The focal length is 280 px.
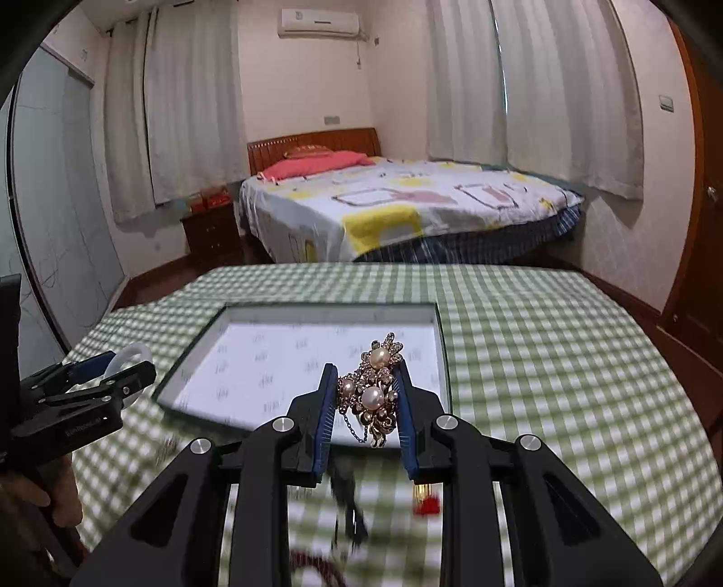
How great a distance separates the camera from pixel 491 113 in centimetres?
134.5

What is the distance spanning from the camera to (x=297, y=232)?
0.894 m

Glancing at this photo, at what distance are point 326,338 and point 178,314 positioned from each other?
1.126 feet

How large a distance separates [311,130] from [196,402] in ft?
9.136

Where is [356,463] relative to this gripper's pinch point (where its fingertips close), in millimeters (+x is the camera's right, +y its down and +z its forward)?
(-9, 106, 88)

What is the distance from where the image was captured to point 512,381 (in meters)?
0.274

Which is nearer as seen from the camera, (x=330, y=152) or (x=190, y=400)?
(x=190, y=400)

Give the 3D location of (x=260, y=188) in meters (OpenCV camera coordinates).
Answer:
(-0.694, -0.763, 1.645)

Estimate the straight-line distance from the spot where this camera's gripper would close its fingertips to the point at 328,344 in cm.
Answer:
24.0

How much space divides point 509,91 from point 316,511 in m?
2.047

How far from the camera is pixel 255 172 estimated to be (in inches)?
86.27

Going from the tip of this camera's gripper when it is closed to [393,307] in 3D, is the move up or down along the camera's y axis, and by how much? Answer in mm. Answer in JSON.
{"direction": "up", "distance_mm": 29}

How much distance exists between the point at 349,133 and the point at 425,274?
8.533 ft

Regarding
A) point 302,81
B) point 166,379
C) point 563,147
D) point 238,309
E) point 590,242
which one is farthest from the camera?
point 302,81

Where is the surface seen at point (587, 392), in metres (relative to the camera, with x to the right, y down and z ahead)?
(0.260, 0.105, 0.233)

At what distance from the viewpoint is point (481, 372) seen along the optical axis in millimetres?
294

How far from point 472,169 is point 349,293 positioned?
1549 mm

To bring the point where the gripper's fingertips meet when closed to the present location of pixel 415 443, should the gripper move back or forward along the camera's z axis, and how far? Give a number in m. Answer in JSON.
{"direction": "back", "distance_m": 0.059}

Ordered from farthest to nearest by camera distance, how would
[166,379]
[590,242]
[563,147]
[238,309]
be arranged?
1. [590,242]
2. [563,147]
3. [238,309]
4. [166,379]

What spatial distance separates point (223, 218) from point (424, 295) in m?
2.051

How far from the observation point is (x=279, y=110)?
2.097 m

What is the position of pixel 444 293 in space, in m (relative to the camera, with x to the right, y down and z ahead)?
(0.138, -0.015, 0.468)

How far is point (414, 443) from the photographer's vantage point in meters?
0.070

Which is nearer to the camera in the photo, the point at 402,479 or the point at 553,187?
the point at 402,479

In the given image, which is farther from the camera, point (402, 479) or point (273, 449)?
point (402, 479)

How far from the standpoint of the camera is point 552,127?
1052mm

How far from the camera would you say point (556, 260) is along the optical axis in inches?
57.49
